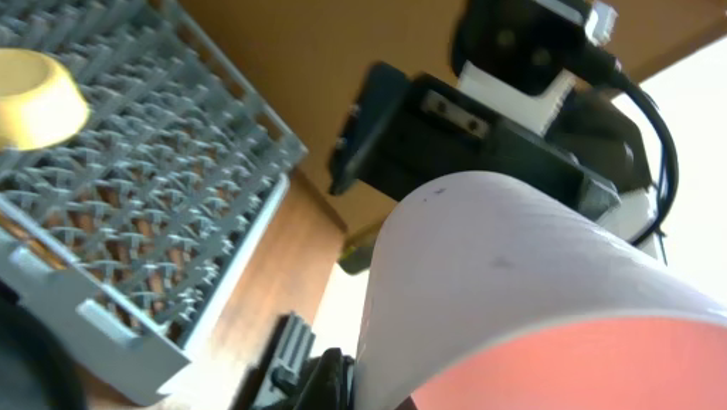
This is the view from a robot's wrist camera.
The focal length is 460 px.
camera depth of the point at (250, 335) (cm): 64.6
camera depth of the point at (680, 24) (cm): 69.2
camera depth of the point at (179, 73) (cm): 74.0
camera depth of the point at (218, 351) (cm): 59.1
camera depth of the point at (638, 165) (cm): 29.6
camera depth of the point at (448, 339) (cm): 7.1
